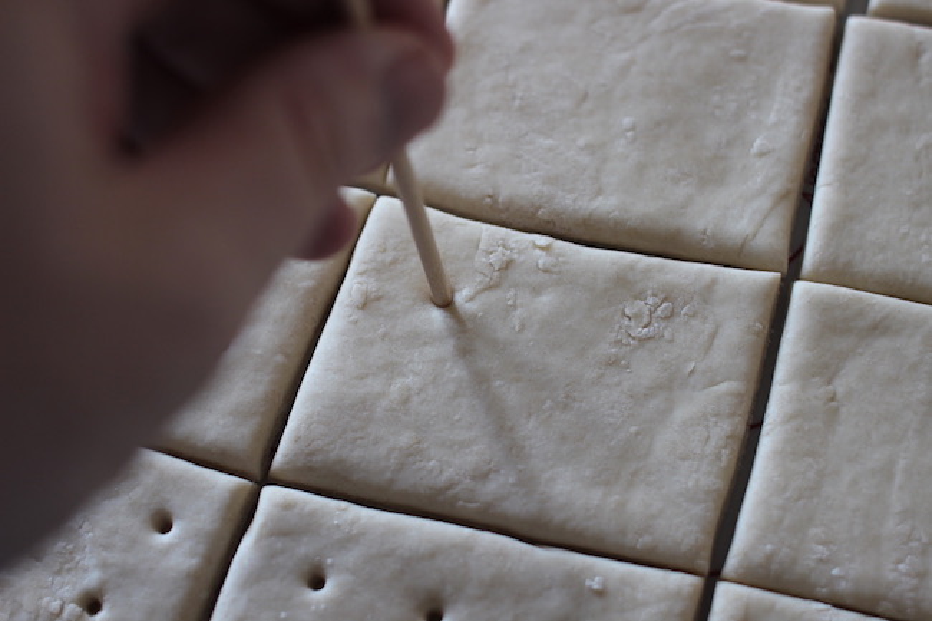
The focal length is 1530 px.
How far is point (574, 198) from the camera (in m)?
0.23
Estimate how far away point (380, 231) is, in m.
0.23
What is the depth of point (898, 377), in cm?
21.8
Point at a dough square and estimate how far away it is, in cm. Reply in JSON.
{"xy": [534, 387], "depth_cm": 22.1}
